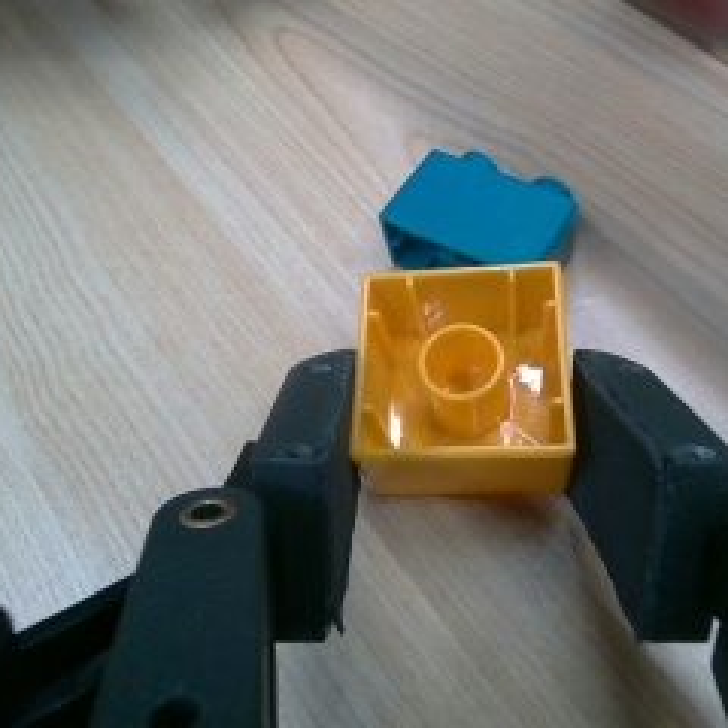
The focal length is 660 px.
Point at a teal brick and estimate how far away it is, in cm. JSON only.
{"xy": [474, 213], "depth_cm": 11.9}
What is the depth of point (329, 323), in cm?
13.2
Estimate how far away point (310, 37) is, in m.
0.174
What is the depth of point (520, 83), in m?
0.154
